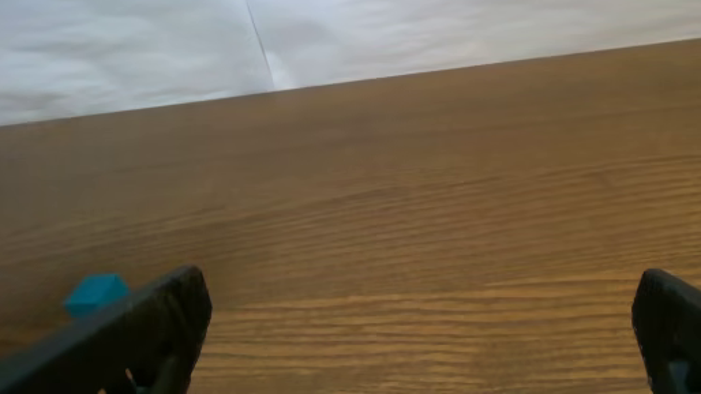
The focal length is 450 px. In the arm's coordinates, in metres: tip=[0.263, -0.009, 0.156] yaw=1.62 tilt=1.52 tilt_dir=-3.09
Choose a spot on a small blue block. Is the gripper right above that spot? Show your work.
Small blue block: pixel (96, 293)
Where the gripper would land: below the image
Gap right in the image ≈ -0.254 m
Gap up in the image ≈ 0.147 m
Image right, in the arm's axes = (cos(yaw), sin(yaw)) = (cos(1.62), sin(1.62)) = (-0.049, 0.999)
Image up, in the arm's axes = (-sin(yaw), cos(yaw)) = (-0.999, -0.049)
Move = gap right × image right + gap up × image up = -0.254 × (-0.049, 0.999) + 0.147 × (-0.999, -0.049) = (-0.134, -0.261) m
New position = tip + move = (0.263, -0.009) + (-0.134, -0.261) = (0.129, -0.270) m
Length of the move = √((-0.134)² + (-0.261)²) = 0.293 m
Lined up (within 0.02 m)? 0.293 ≥ 0.02, so no
